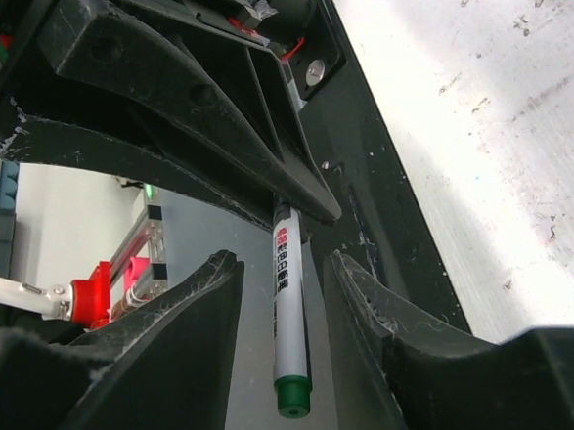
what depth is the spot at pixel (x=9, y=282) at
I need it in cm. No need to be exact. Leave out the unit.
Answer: 89
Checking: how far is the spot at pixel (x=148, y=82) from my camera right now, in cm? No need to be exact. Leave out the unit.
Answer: 12
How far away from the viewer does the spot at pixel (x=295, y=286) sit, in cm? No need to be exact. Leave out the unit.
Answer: 14
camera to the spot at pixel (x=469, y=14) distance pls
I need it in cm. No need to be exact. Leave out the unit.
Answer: 32
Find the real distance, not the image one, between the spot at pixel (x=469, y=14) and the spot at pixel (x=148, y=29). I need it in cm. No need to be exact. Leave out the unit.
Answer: 29
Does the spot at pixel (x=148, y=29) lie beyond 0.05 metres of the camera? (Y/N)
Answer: Y.
